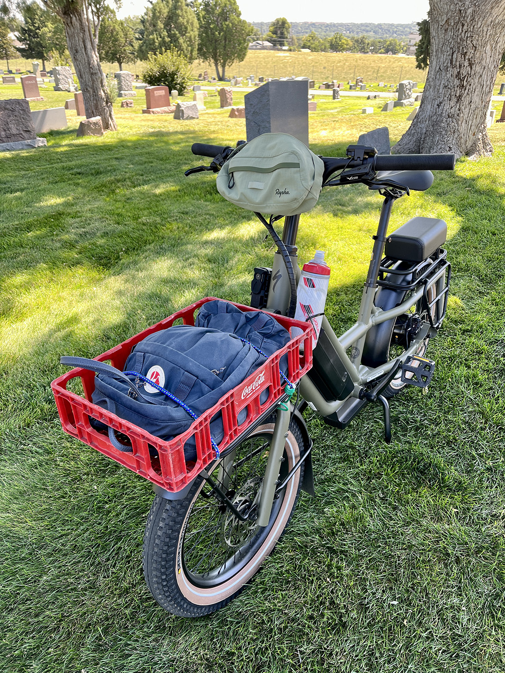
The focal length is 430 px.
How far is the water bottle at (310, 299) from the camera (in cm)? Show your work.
Opposite edges: (326, 263), (312, 349)
Physical size ≈ 31.6 cm
Size in pixels = √((326 - 312)² + (349 - 263)²) = 87 px
Distance = focal length · physical size / size in pixels = 430 · 31.6 / 87 = 156.2 cm
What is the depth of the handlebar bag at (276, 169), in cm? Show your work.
Opposite edges: (218, 173), (323, 172)
Physical size ≈ 32.3 cm
Size in pixels = √((323 - 218)² + (173 - 172)²) = 105 px
Distance = focal length · physical size / size in pixels = 430 · 32.3 / 105 = 132.3 cm
